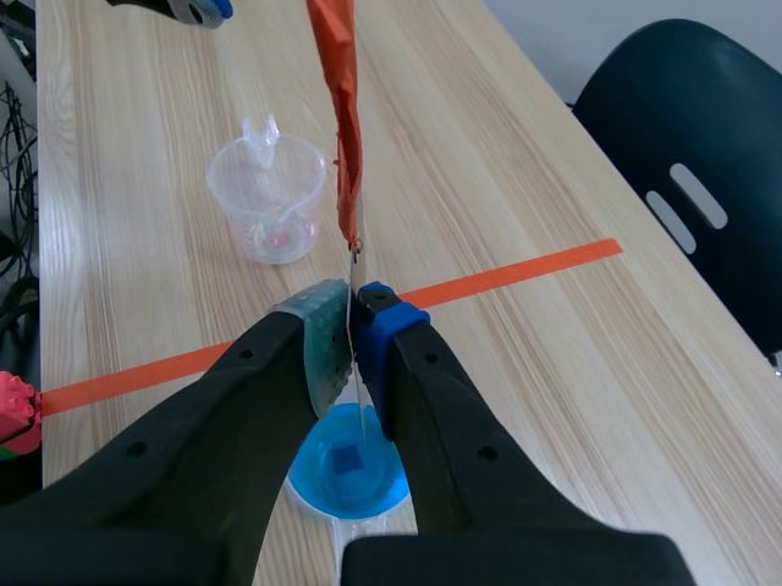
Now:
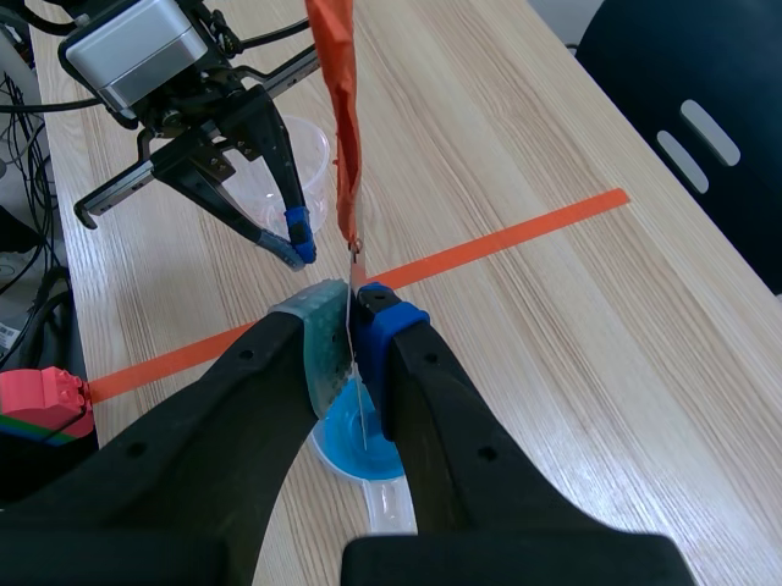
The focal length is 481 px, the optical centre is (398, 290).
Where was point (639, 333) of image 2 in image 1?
[629, 384]
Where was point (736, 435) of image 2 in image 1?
[727, 497]
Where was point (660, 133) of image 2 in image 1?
[649, 193]
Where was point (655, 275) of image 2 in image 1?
[646, 326]
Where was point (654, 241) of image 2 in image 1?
[645, 292]
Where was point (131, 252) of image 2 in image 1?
[109, 259]
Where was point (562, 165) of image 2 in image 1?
[556, 211]
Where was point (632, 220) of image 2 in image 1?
[624, 270]
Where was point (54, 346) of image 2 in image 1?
[13, 356]
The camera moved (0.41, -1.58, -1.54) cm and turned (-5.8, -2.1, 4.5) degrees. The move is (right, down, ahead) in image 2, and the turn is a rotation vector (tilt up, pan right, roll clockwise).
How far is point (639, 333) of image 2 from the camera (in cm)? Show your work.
Same point in image 1: (629, 384)
Lens distortion: small
Without the rotation = (629, 384) rotated by (5.8, 2.1, -4.5) degrees = (653, 316)
Disparity in y = 316 - 333 = -17 px
Pixels from centre = 316 - 290 = 26 px
Depth = (focal length * move down - pixels from centre * move ahead) / disparity = (481 * (-1.58) - 26 * (-1.54)) / (-17) = (-759.98 - (-40.04)) / (-17) = -719.94 / (-17) = 42.3 cm
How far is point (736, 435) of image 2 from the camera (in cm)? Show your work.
Same point in image 1: (727, 497)
Lens distortion: small
Without the rotation = (727, 497) rotated by (5.8, 2.1, -4.5) degrees = (755, 420)
Disparity in x = 755 - 736 = 19 px
Pixels from centre = 755 - 398 = 357 px
Depth = (focal length * move right - pixels from centre * move ahead) / disparity = (481 * 0.41 - 357 * (-1.54)) / 19 = (197.21 - (-549.78)) / 19 = 746.99 / 19 = 39.3 cm
